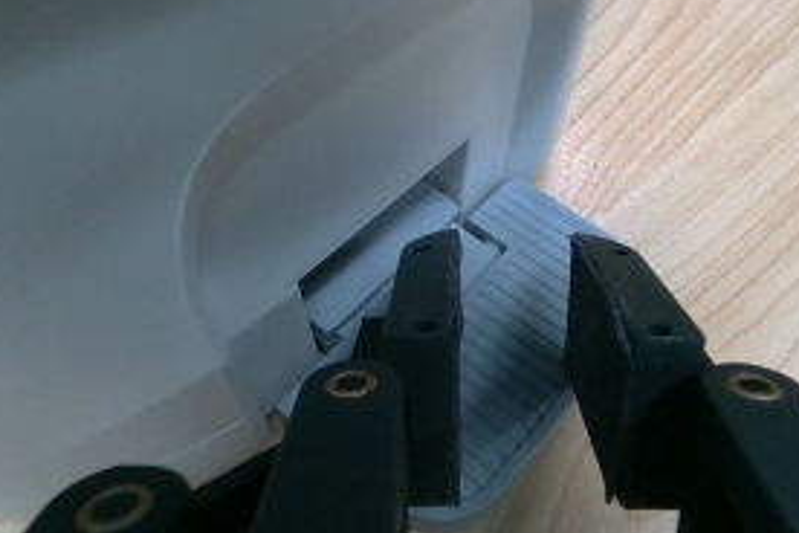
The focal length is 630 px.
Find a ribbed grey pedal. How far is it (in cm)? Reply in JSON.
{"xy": [516, 389], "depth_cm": 9.6}
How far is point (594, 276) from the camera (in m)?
0.09
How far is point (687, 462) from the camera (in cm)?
7.3
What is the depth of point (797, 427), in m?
0.06
